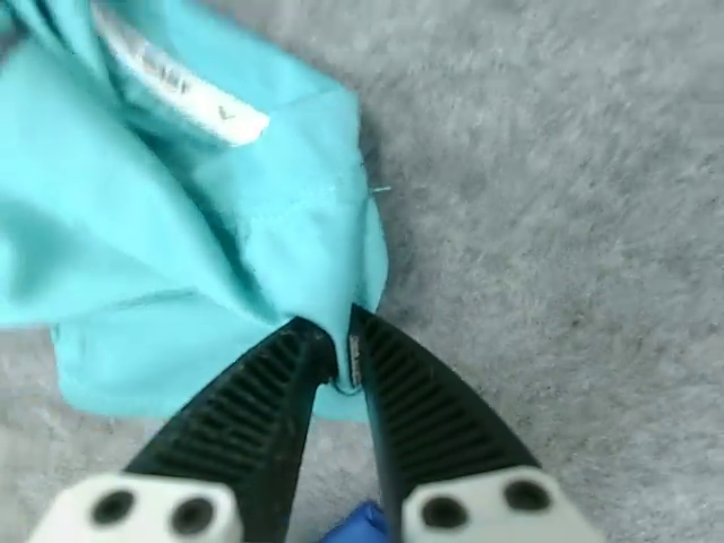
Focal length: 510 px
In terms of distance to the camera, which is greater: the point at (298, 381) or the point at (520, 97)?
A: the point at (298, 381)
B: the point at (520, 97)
B
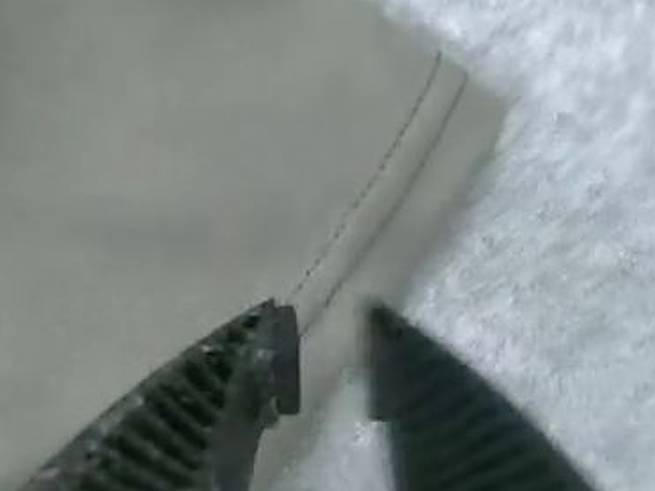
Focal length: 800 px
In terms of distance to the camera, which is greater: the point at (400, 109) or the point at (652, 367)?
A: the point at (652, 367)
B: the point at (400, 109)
A
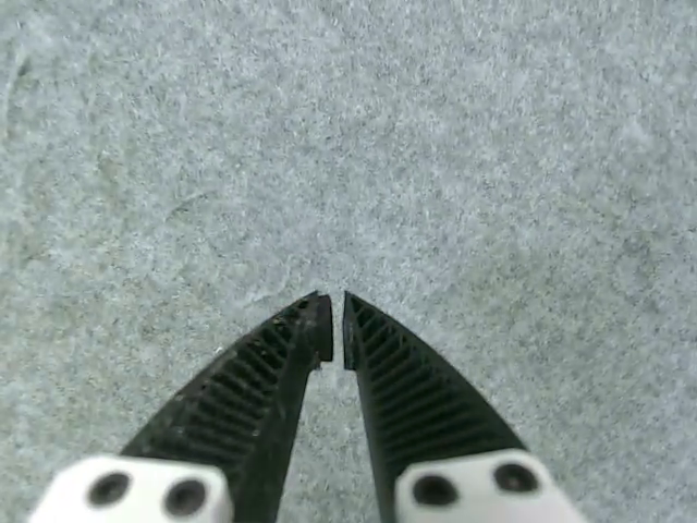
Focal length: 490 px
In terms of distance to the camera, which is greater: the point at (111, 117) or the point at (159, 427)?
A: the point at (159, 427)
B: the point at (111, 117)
B
